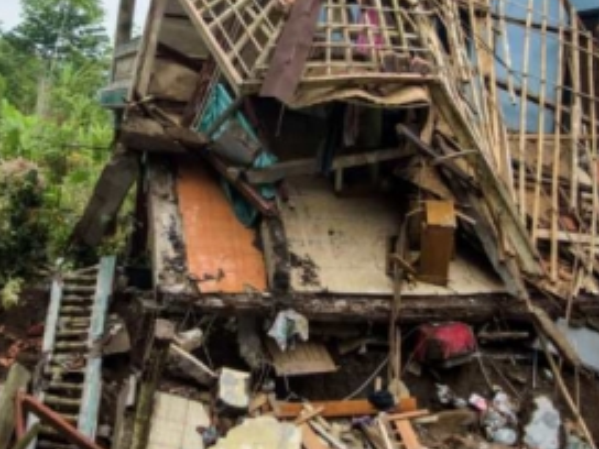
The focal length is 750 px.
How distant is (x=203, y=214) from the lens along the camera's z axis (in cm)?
762

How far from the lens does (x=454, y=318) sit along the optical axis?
25.0 feet

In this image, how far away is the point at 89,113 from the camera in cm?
2055

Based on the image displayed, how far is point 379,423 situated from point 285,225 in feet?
6.81

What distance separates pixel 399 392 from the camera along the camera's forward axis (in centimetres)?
726

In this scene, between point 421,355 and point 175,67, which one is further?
point 175,67

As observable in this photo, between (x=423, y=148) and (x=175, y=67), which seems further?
(x=175, y=67)

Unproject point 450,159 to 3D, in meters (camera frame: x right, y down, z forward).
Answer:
(1.38, -0.61, 7.26)

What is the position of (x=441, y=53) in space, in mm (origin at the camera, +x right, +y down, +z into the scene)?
(1359, -1672, 7552)

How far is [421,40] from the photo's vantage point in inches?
288

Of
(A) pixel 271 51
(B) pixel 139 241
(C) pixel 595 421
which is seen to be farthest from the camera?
(B) pixel 139 241

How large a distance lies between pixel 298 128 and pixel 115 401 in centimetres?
340

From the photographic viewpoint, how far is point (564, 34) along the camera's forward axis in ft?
30.9

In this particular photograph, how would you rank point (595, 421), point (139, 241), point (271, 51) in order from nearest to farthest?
point (271, 51), point (595, 421), point (139, 241)

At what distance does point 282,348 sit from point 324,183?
207 cm

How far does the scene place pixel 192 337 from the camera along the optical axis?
21.5 ft

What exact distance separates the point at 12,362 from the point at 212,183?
281 centimetres

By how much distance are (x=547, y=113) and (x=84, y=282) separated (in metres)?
5.59

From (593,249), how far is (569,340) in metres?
1.00

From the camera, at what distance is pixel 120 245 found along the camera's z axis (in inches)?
385

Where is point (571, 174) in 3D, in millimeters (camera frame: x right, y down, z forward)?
(2889, -544, 8568)

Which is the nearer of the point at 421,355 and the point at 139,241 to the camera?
the point at 421,355

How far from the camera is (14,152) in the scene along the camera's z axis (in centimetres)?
1673
